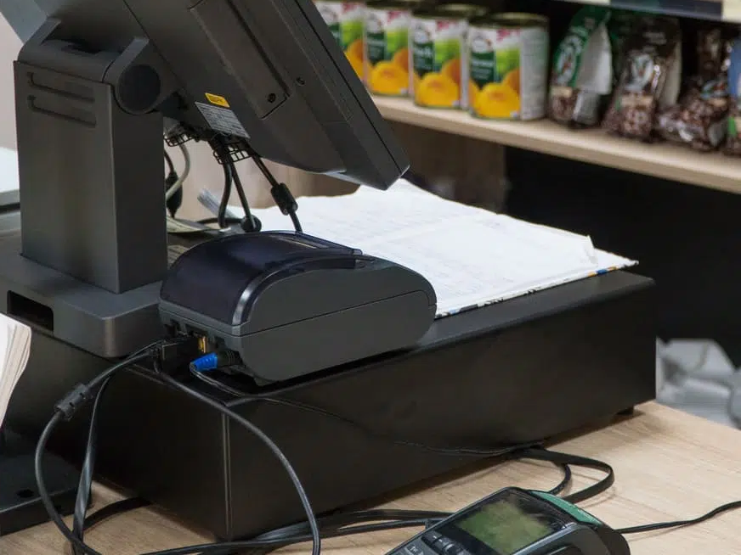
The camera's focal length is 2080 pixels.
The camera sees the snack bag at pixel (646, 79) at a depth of 2.6 m.
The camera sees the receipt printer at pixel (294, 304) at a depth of 1.4 m.
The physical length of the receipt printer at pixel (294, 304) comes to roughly 0.2 m.
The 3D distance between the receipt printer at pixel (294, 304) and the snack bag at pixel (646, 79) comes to 1.3 m.
